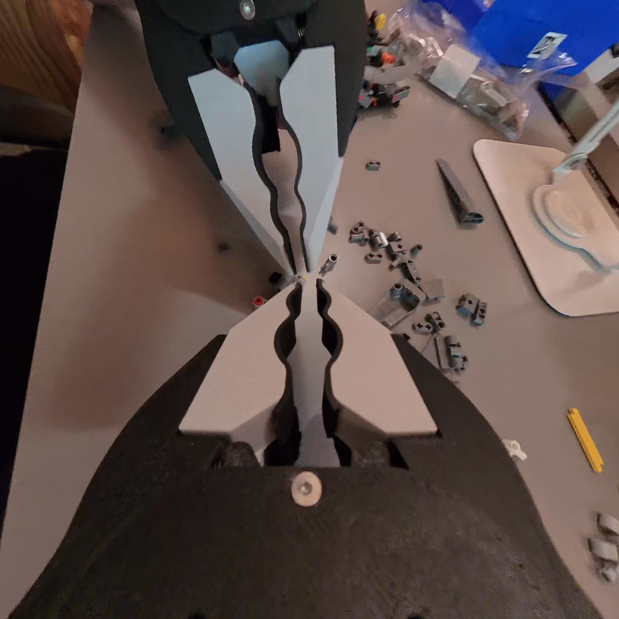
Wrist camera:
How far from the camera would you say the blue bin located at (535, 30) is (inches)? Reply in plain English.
Roughly 14.3 inches.
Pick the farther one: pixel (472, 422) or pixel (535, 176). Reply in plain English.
Pixel (535, 176) is further away.
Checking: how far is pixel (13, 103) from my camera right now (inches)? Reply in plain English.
I'd say 13.8 inches.
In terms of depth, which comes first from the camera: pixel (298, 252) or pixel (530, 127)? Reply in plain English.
Pixel (298, 252), I think.
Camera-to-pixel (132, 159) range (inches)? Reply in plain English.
Pixel (132, 159) sits about 7.8 inches away.
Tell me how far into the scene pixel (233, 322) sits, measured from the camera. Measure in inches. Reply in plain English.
About 6.8 inches from the camera.
